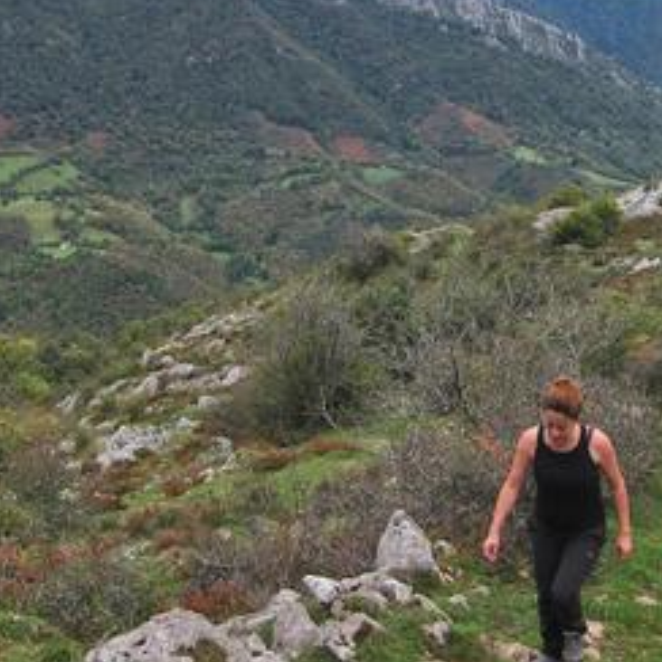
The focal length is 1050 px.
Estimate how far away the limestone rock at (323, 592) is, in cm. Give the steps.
Endpoints: (302, 586), (340, 586)
Real size ≈ 33.1 cm
Size in pixels = 340 - 302 = 38 px
Depth = focal length * real size / size in pixels = 1050 * 33.1 / 38 = 914.6 cm
